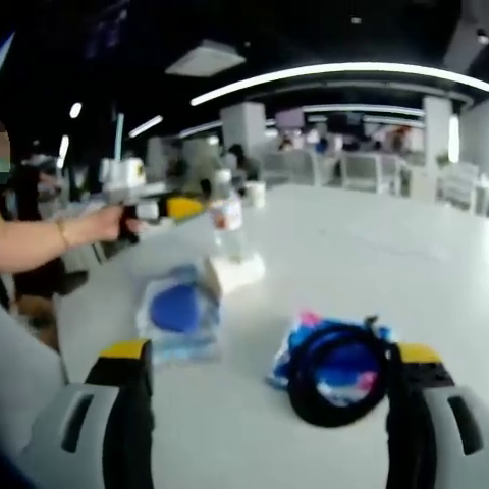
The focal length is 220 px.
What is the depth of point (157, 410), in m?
0.161
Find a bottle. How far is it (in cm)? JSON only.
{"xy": [224, 199], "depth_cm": 40.0}
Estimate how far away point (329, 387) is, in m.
0.182
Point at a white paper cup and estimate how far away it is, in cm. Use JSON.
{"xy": [256, 191], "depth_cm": 75.2}
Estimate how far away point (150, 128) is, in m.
4.347
